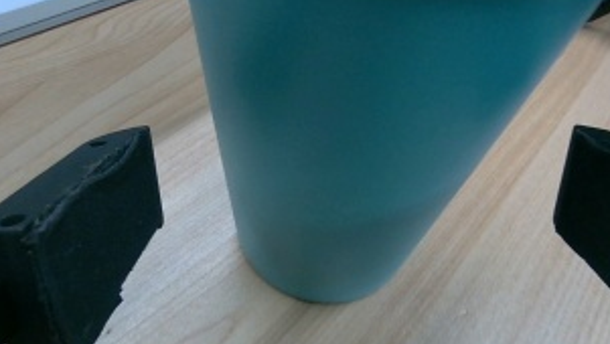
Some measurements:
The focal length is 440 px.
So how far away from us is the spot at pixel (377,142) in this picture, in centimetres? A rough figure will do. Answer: 8 centimetres
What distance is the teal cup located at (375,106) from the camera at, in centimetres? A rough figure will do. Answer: 7 centimetres
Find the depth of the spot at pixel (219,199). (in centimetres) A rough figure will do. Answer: 16 centimetres
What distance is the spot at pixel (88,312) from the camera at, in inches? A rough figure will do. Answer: 3 inches
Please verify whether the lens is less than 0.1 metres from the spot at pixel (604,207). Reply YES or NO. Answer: YES
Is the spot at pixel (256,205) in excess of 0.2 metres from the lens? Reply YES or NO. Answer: NO
